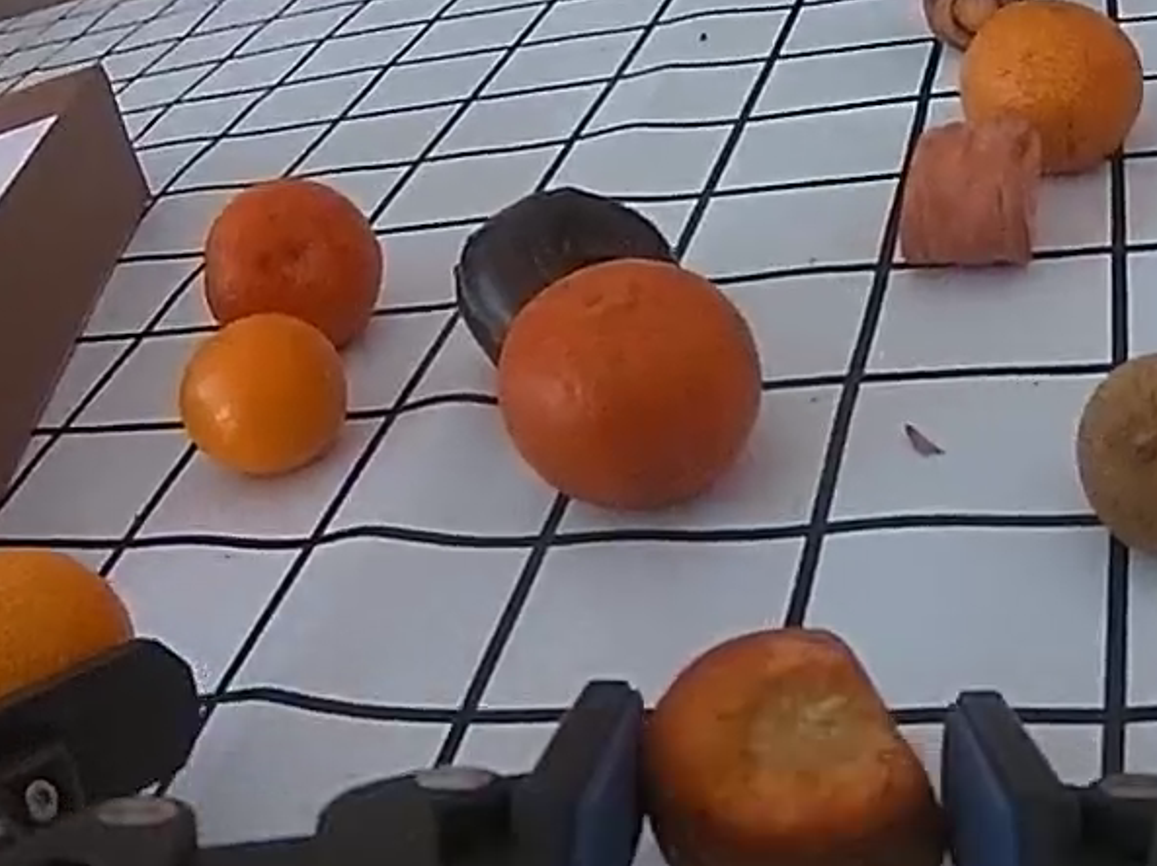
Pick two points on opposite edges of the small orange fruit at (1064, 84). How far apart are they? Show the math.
True span: about 3.9 cm
Edge pixels: (980, 29), (1131, 129)
Span in the image = sqrt((1131 - 980)^2 + (129 - 29)^2) = 181 px
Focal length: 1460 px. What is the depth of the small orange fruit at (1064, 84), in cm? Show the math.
Distance from the camera = focal length * true span / span in the image = 1460 * 3.9 / 181 = 31.5 cm
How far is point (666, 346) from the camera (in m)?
0.23
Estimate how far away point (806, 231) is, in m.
0.32
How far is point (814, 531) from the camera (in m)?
0.23
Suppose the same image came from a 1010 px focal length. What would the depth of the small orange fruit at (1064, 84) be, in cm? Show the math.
Distance from the camera = focal length * true span / span in the image = 1010 * 3.9 / 181 = 21.8 cm
